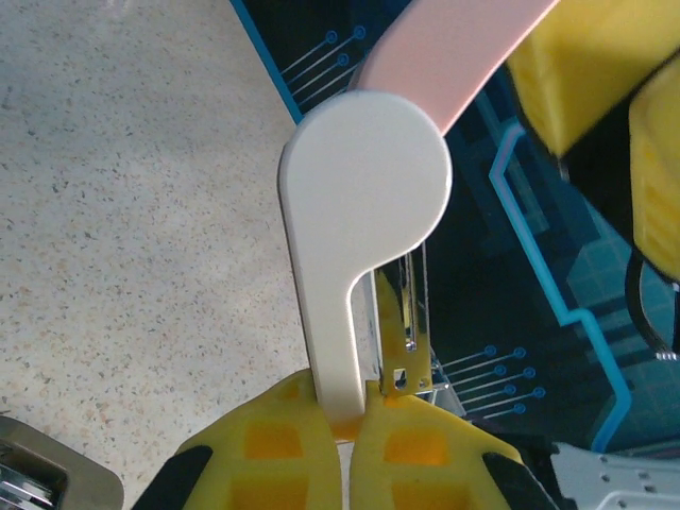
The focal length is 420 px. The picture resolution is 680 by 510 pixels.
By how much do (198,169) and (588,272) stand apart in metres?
0.531

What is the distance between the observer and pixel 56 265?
0.222m

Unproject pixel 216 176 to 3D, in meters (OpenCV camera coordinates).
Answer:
(-0.113, -0.071, 0.378)

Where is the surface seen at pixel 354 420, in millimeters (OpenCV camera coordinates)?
(3, 29, 73)

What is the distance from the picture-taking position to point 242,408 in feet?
0.250

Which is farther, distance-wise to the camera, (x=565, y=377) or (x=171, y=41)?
(x=565, y=377)

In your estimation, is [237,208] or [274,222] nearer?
[237,208]

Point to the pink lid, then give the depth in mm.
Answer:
(446, 54), 59 mm

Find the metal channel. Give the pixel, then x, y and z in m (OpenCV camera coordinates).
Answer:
(409,335), at (0.014, 0.016, 0.081)

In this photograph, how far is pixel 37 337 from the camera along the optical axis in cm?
20.0

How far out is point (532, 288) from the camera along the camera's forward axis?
1.993 ft

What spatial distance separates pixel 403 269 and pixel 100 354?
8.19 inches

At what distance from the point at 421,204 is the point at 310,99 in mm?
626

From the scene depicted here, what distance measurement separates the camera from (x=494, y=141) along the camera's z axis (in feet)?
1.876

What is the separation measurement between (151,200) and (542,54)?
0.272m

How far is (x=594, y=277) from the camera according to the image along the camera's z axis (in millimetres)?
578

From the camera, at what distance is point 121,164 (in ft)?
0.950

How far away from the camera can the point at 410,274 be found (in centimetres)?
7.9

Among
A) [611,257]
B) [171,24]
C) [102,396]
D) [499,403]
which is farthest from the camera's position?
[499,403]
